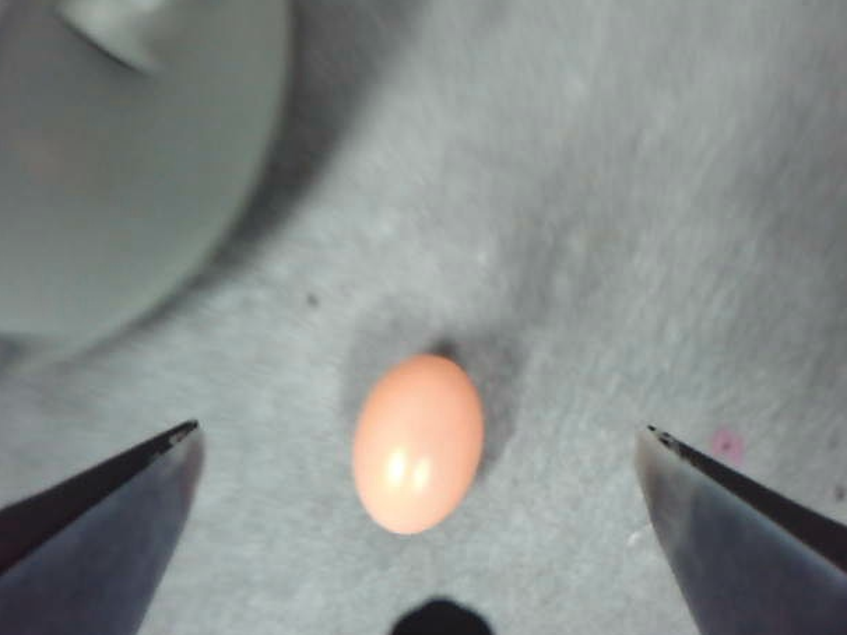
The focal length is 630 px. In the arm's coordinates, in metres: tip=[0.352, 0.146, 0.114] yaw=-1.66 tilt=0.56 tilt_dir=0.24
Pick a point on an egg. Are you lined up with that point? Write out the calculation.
Egg: pixel (420, 424)
Going straight down, the gripper lands at: (474, 431)
Gap right in the image ≈ -0.016 m
Gap up in the image ≈ 0.002 m
Image right, in the arm's axes = (cos(yaw), sin(yaw)) = (cos(-1.66), sin(-1.66)) = (-0.089, -0.996)
Image up, in the arm's axes = (-sin(yaw), cos(yaw)) = (0.996, -0.089)
Move = gap right * image right + gap up * image up = -0.016 * (-0.089, -0.996) + 0.002 * (0.996, -0.089) = (0.003, 0.016) m
Goal = tip + move = (0.352, 0.146) + (0.003, 0.016) = (0.355, 0.162) m
Distance to move = sqrt(0.003^2 + 0.016^2) = 0.016 m
Lined up (within 0.02 m)? 0.016 < 0.02, so yes
